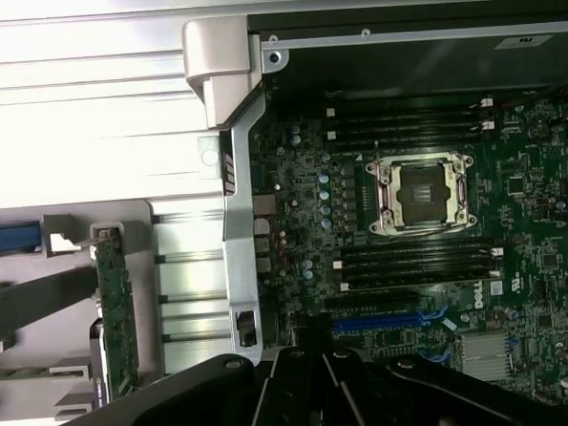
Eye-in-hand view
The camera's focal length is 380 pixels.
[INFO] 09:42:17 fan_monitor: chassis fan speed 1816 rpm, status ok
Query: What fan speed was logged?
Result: 1816 rpm
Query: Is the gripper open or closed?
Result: The black fingers at the bottom edge appear close together, so it looks closed.
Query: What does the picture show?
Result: A wrist camera looks down at a green computer motherboard in a metal case, with a grey fixture holding a green circuit board at the lower left.
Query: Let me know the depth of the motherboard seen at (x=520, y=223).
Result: about 35.3 centimeters
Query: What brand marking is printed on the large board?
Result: It has a white DELL logo printed on it.
